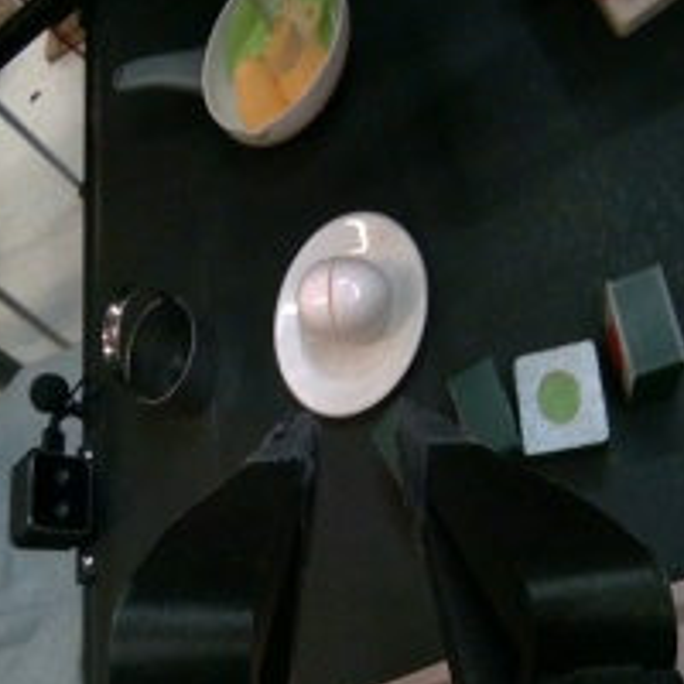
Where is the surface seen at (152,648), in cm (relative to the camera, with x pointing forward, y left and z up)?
(6.9, 2.5, -3.0)

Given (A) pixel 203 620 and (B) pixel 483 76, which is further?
(B) pixel 483 76

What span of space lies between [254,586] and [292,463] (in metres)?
0.038

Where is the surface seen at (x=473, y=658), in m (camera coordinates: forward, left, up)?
(0.104, -0.026, -0.047)

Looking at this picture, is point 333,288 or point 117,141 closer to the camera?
point 333,288

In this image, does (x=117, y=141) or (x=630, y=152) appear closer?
(x=630, y=152)

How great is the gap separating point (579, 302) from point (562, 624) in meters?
0.236

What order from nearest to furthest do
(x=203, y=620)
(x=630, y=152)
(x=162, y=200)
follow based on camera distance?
(x=203, y=620) < (x=630, y=152) < (x=162, y=200)

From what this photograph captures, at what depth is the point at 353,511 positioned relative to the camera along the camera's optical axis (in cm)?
30.8

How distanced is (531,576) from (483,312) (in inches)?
9.49

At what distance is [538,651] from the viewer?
7.0 centimetres

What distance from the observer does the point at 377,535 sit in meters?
0.298

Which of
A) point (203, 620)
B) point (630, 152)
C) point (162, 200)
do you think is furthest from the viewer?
point (162, 200)

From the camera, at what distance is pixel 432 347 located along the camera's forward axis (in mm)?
315

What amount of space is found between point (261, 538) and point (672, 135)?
288mm

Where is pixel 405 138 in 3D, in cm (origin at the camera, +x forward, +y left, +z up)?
(36.3, -4.2, 10.2)

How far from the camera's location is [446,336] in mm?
312

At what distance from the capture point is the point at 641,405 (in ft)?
0.840

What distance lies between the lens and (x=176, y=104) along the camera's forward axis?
0.492 meters

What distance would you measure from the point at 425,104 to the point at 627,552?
1.048ft

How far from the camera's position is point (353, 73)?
40.0 centimetres

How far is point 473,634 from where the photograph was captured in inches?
4.21

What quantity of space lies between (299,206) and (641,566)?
339 millimetres
